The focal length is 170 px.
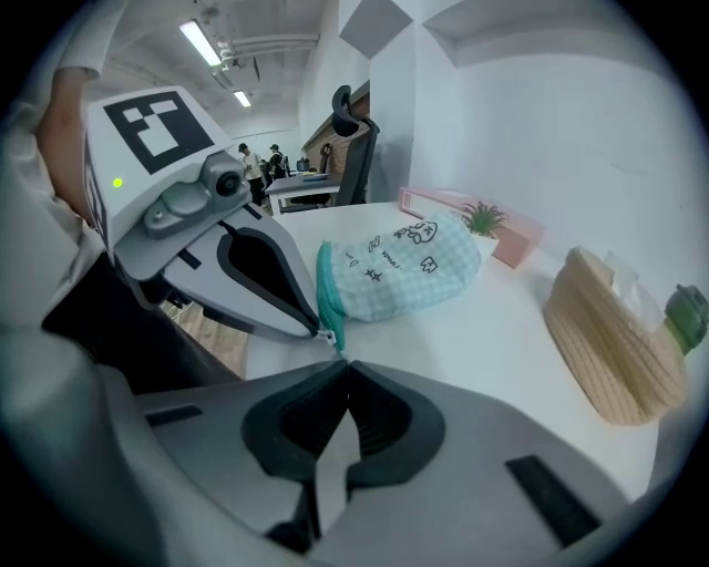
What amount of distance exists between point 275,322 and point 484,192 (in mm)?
716

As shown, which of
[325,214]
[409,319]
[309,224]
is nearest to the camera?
[409,319]

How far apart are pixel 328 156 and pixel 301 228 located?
8.780ft

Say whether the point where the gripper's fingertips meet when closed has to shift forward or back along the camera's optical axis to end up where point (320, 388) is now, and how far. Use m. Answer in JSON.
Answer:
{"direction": "back", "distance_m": 0.037}

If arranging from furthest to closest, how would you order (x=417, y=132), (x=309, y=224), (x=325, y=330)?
(x=417, y=132) → (x=309, y=224) → (x=325, y=330)

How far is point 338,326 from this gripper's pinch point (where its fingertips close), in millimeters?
30

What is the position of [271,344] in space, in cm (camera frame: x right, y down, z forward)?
(-7.0, 5.6, 12.8)

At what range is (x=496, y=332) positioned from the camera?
0.441 feet

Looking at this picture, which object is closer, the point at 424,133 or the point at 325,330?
the point at 325,330

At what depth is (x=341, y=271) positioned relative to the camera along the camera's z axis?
172 mm

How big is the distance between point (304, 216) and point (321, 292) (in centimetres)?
32.3

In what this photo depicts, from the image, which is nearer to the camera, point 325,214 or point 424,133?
point 325,214

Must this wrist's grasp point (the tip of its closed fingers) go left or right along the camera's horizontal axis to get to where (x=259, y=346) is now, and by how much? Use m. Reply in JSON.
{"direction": "left", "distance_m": 0.074}

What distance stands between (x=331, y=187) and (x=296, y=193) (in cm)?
26.3

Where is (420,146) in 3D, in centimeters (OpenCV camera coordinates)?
(25.2, -50.4, 51.1)

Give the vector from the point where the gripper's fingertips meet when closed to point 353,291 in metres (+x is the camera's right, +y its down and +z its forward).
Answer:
(0.007, -0.042, 0.044)

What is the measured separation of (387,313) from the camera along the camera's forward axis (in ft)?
0.48

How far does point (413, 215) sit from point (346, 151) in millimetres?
1852

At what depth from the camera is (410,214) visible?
1.362ft

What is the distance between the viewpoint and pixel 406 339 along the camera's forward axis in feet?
0.45

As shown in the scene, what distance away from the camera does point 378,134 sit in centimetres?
68.1

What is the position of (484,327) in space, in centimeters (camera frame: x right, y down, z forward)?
(13.3, 4.9, 14.1)

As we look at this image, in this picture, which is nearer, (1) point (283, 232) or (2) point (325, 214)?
(1) point (283, 232)

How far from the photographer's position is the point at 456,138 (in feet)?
1.57

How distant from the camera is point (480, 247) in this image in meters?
0.21

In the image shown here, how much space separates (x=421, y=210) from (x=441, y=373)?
36.9 centimetres

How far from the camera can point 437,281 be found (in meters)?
0.16
